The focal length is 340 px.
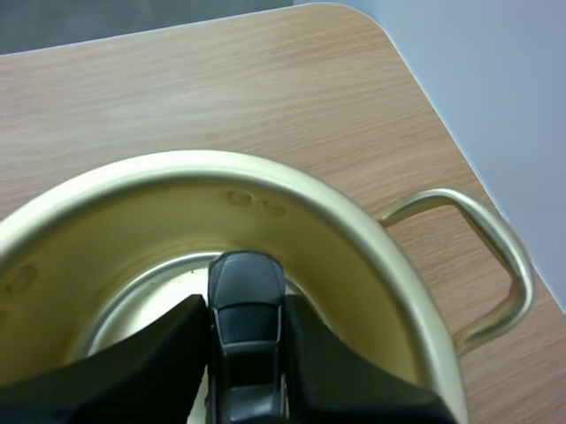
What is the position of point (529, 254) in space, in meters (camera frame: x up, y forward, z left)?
(-0.024, 0.206, -0.148)

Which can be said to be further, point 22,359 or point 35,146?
point 35,146

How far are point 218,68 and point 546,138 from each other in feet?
0.65

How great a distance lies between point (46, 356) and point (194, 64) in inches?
7.36

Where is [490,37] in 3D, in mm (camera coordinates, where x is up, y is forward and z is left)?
(99, 187, -113)

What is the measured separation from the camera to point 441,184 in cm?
21.9

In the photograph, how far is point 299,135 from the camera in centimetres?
21.9

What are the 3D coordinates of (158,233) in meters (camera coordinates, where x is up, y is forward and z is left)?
(-0.008, 0.155, 0.057)

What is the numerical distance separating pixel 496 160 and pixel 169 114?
0.669 ft

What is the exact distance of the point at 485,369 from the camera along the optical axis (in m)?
0.18

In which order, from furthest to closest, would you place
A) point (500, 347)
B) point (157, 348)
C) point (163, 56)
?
point (163, 56) → point (500, 347) → point (157, 348)

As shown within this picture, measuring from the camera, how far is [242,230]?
164 mm

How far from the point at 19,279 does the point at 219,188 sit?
0.07 m

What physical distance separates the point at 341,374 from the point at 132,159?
0.10 m

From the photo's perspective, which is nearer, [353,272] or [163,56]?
[353,272]

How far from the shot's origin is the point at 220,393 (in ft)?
0.34

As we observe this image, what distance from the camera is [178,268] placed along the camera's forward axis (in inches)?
6.89

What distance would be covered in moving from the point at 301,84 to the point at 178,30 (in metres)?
0.10

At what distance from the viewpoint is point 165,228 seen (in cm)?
15.3

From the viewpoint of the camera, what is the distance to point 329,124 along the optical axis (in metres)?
0.23

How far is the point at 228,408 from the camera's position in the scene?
0.10 m

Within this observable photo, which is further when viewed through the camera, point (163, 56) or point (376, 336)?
point (163, 56)

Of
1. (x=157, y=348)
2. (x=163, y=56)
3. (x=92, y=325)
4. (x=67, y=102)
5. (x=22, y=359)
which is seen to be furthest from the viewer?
(x=163, y=56)
